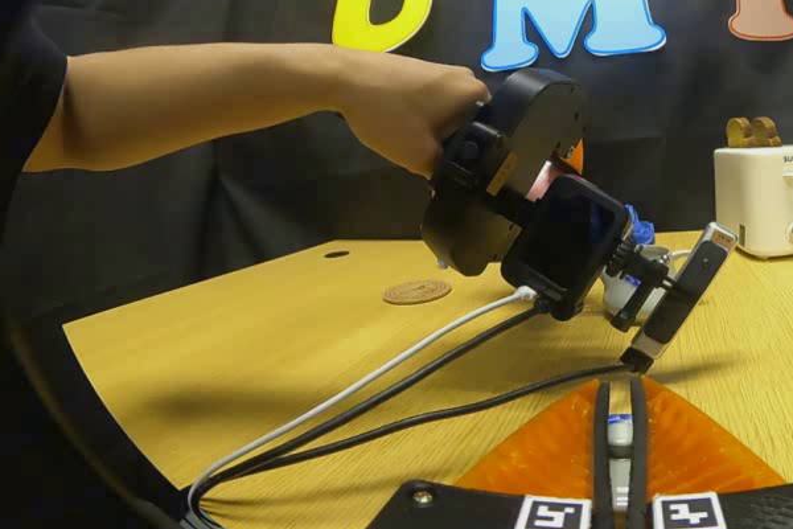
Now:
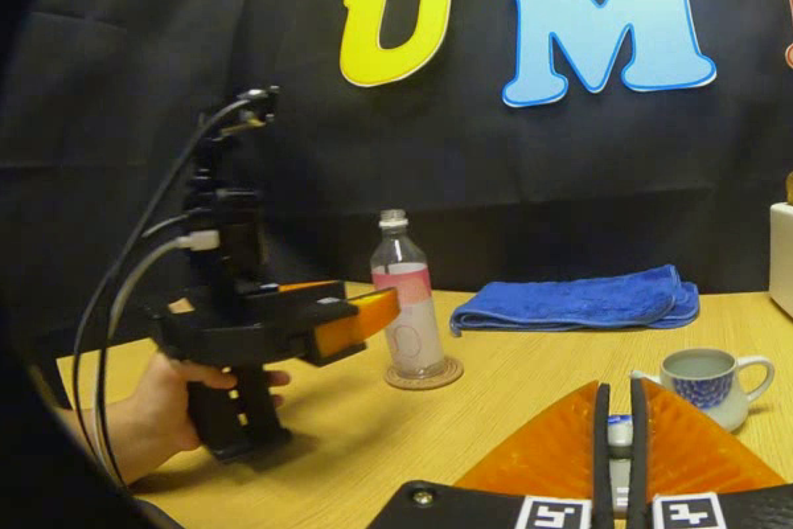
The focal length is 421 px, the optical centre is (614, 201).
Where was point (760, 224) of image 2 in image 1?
[707, 168]
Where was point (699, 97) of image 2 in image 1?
[653, 60]
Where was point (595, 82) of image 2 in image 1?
[561, 49]
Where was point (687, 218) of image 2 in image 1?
[642, 165]
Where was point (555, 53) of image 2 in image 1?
[527, 25]
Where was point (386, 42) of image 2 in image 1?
[375, 19]
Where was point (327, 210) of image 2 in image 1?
[322, 172]
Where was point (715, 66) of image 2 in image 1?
[665, 34]
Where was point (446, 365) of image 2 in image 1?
[435, 285]
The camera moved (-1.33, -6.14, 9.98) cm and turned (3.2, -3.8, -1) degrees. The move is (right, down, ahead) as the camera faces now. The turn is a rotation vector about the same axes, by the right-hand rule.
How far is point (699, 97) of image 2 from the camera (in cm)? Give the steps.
Same point in image 1: (653, 60)
Lens distortion: too large to triangulate
Depth ≈ 64.1 cm
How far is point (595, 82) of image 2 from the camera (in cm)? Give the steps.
Same point in image 1: (561, 49)
Lens distortion: too large to triangulate
Depth ≈ 65.5 cm
